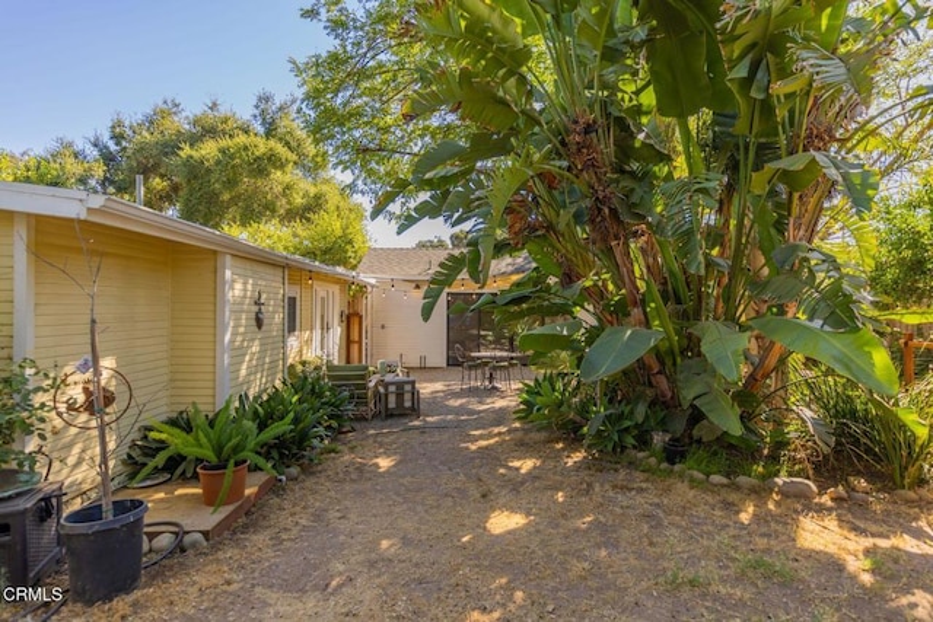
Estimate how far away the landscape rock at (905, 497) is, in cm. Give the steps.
Endpoints: (892, 495), (919, 497)
True size ~ 24.6 cm
Size in the image = sqrt((919 - 892)**2 + (497 - 495)**2) = 27 px
Focal length ~ 520 px
Depth = focal length * true size / size in the image = 520 * 24.6 / 27 = 473.8 cm
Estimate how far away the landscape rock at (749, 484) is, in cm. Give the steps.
Endpoints: (733, 480), (761, 487)
True size ~ 27.5 cm
Size in the image = sqrt((761 - 733)**2 + (487 - 480)**2) = 29 px
Depth = focal length * true size / size in the image = 520 * 27.5 / 29 = 493.1 cm
